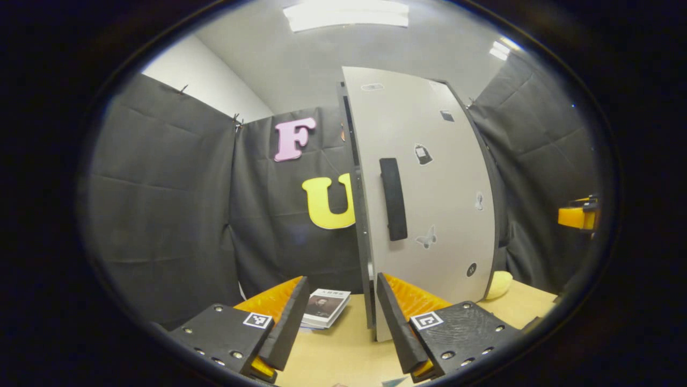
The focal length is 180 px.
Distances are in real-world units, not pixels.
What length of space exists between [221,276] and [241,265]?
0.18 meters

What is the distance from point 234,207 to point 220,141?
571 mm

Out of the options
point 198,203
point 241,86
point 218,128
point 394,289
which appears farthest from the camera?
point 241,86

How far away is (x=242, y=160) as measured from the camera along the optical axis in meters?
0.99

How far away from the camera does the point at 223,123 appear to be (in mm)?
968

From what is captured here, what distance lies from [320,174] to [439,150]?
2.437 ft

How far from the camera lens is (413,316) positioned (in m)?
0.07

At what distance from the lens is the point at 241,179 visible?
3.188ft

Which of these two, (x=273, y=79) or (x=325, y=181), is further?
(x=273, y=79)

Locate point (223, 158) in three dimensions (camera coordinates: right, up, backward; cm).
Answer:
(-84.0, 29.9, -97.2)

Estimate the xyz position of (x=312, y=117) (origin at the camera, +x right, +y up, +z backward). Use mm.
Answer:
(-210, 616, -1066)

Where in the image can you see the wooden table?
(333, 355)

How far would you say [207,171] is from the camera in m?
0.85

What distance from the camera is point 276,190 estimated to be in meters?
0.96

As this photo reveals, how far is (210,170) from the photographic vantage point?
0.87 meters

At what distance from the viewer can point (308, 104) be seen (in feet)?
7.94

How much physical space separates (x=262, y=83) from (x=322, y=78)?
2.935 feet

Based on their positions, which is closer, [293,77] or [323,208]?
[323,208]
